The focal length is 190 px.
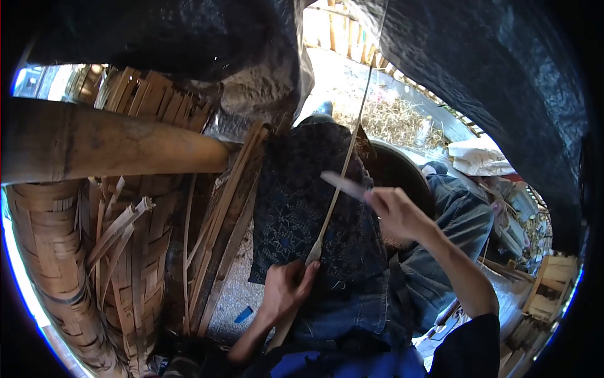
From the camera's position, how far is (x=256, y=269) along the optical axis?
1.145 ft

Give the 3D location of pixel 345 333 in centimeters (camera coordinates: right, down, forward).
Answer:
(7.7, 24.9, 23.5)

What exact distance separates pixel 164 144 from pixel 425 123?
1179mm

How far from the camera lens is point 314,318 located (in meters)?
0.275

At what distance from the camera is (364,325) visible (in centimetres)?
22.9

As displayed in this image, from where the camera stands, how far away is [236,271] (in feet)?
1.592

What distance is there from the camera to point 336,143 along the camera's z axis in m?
0.385

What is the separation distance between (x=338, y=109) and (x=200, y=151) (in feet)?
2.677

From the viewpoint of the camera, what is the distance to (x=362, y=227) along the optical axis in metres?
0.338

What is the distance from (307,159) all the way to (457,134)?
1093 millimetres

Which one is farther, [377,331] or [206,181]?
[206,181]

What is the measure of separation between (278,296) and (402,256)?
12.04 inches

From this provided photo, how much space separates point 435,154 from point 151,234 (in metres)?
1.304

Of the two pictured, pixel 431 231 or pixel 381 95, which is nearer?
pixel 431 231

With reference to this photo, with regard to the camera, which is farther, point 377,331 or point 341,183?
point 341,183

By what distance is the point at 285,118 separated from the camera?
0.431m

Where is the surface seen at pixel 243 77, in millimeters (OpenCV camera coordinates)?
(-172, -328, 531)

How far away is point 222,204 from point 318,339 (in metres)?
0.379

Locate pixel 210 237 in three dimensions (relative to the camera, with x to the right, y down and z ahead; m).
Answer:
(-0.244, 0.157, 0.479)

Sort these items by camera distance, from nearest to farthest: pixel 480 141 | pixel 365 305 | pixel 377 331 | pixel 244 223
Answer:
pixel 377 331 → pixel 365 305 → pixel 244 223 → pixel 480 141

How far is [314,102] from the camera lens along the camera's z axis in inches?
39.22

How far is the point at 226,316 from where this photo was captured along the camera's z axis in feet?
1.607

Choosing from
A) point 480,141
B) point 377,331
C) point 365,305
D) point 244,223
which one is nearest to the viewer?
point 377,331
